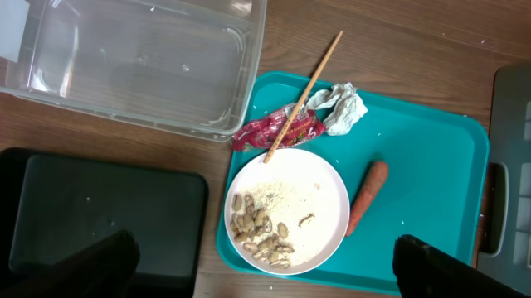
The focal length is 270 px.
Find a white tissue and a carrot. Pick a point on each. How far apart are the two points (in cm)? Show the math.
White tissue: at (343, 98), depth ≈ 37.2 cm
Carrot: at (378, 172), depth ≈ 40.7 cm
Gap across the image ≈ 12.3 cm
Depth gap = 40.7 - 37.2 = 3.5 cm
Distance = √(gap across the image² + depth gap²) = √(12.3² + 3.5²) = 12.8 cm
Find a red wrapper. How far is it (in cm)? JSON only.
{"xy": [257, 135], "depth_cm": 38.6}
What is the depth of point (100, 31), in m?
0.39
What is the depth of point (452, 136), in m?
0.45
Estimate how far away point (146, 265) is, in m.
0.39
